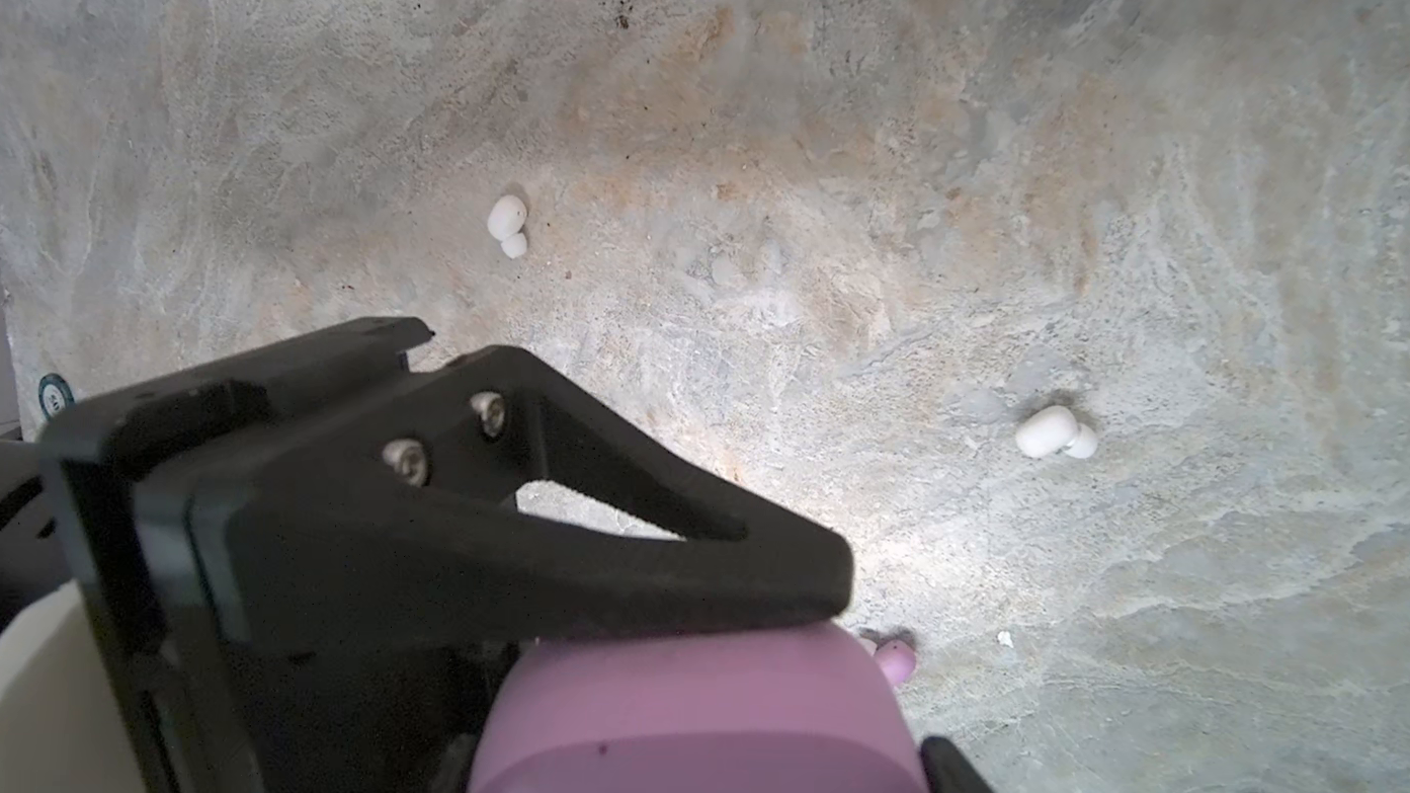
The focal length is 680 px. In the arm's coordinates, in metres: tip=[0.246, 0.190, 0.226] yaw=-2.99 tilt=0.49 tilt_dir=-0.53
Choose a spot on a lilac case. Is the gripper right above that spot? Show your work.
Lilac case: at (696, 771)
Going straight down, the gripper lands at: (690, 766)
Error right in the image: about 0.007 m
Error up in the image: about 0.011 m
Image right, in the arm's axes = (cos(yaw), sin(yaw)) = (cos(-2.99), sin(-2.99)) = (-0.989, -0.151)
Image up, in the arm's axes = (-sin(yaw), cos(yaw)) = (0.151, -0.989)
Move = error right * image right + error up * image up = 0.007 * (-0.989, -0.151) + 0.011 * (0.151, -0.989) = (-0.005, -0.012) m
Target = tip + move = (0.246, 0.190) + (-0.005, -0.012) = (0.241, 0.178) m
Length of the move = sqrt((-0.005)^2 + (-0.012)^2) = 0.013 m
Lined up (within 0.02 m)? 0.013 < 0.02, so yes
